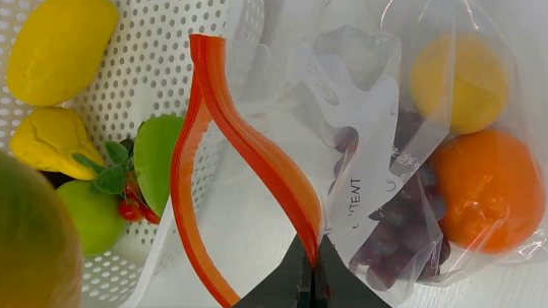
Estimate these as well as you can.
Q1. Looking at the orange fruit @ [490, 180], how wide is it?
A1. About 64 mm across.

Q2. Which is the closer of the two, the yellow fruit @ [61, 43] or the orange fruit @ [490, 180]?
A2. The orange fruit, by the look of it.

